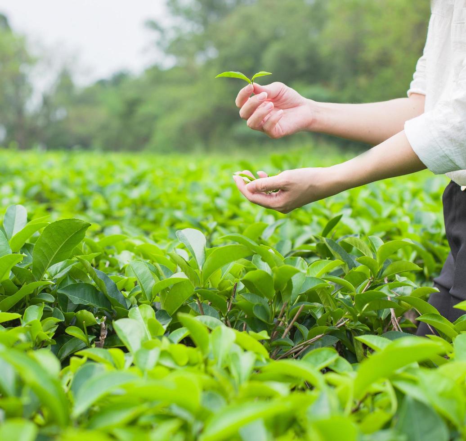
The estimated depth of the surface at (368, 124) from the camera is 1.7 m.
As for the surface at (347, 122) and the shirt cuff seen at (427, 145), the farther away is the surface at (347, 122).
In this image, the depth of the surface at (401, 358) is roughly 1.0 m.
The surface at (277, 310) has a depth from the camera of 1.2 m.
